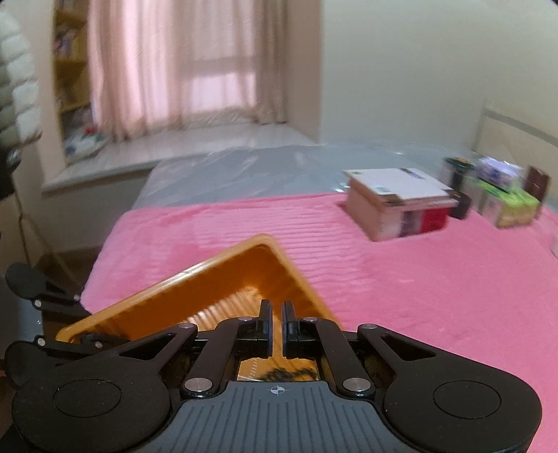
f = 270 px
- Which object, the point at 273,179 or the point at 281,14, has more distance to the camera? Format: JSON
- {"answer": "point at 281,14"}
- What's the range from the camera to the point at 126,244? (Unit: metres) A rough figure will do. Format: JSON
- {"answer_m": 0.51}
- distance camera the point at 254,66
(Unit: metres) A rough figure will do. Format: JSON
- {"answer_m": 1.71}
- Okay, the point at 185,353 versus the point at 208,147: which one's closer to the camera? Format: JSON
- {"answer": "point at 185,353"}
